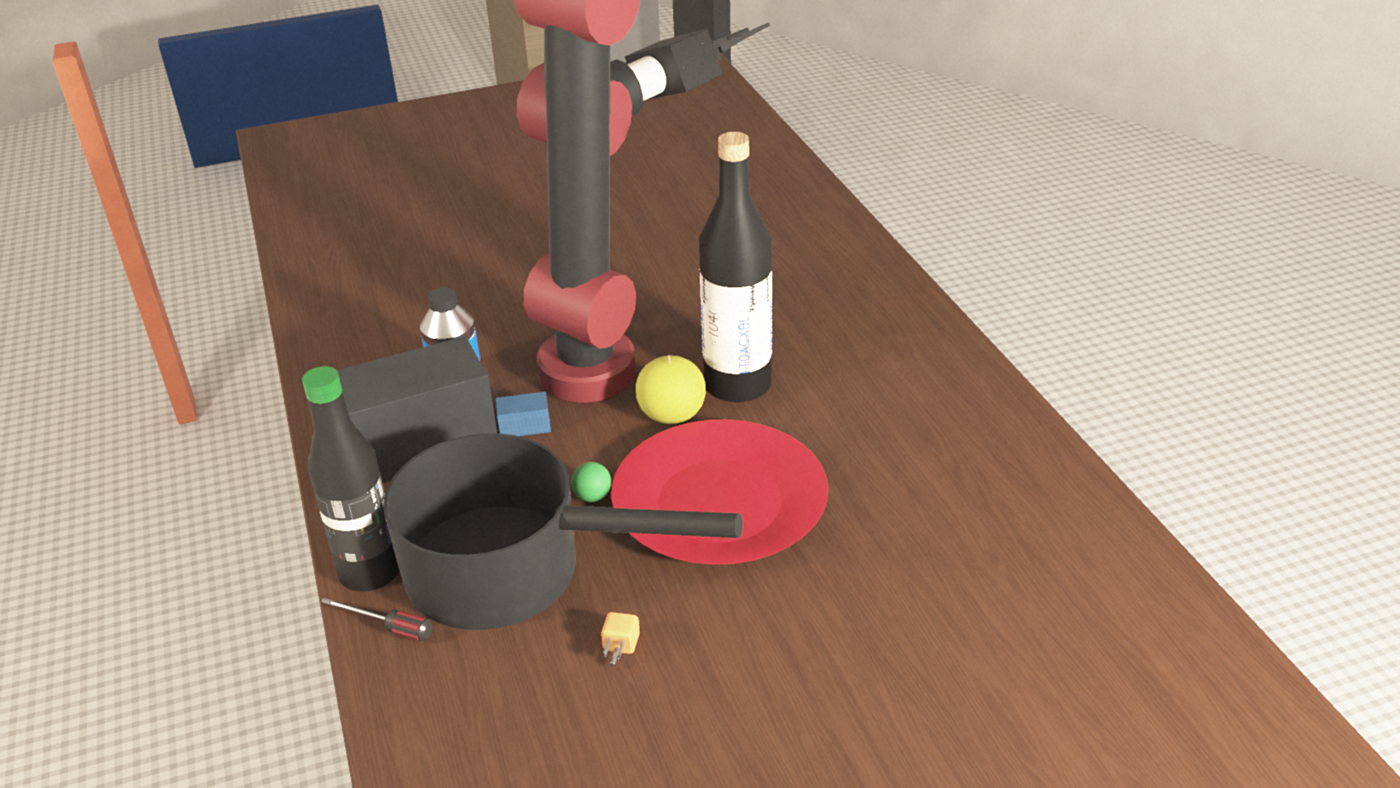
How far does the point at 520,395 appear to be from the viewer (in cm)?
143.5

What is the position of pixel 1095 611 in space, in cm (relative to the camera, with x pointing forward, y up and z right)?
(120.4, -19.7, 35.9)

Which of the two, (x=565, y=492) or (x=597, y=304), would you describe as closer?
(x=565, y=492)

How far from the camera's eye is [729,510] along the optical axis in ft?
4.33

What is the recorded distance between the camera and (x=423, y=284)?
167.6 centimetres

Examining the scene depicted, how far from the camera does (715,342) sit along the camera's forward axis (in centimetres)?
142.5

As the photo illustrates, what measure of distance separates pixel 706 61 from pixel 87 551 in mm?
1663

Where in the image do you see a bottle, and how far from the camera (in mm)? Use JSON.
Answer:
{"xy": [736, 283], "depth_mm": 1369}

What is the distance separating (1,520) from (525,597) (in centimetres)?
178.9

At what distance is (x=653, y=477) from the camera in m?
1.36

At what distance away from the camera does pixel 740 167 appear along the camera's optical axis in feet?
4.32

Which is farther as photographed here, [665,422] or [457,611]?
[665,422]

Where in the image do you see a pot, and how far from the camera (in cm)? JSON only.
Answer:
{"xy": [498, 513], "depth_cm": 132.6}

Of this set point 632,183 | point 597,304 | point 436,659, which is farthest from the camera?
point 632,183

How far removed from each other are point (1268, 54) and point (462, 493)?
286.2 centimetres

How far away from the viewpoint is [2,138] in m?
3.86

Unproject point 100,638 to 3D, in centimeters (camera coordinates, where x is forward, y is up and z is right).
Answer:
(229.2, -42.3, -103.7)

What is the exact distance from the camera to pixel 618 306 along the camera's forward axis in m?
1.43

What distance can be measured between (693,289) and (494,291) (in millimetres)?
249
